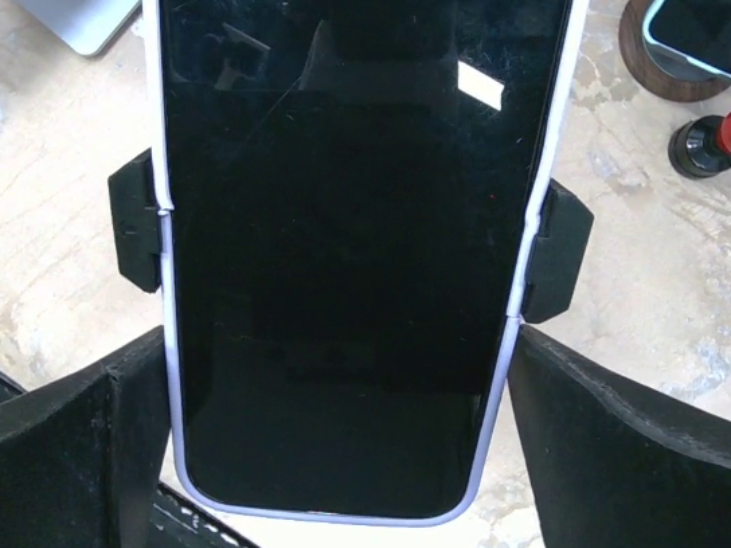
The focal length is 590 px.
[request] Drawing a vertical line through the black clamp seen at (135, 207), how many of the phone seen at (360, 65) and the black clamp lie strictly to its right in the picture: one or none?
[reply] One.
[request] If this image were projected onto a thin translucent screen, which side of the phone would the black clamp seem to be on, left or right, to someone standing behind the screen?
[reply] Right.
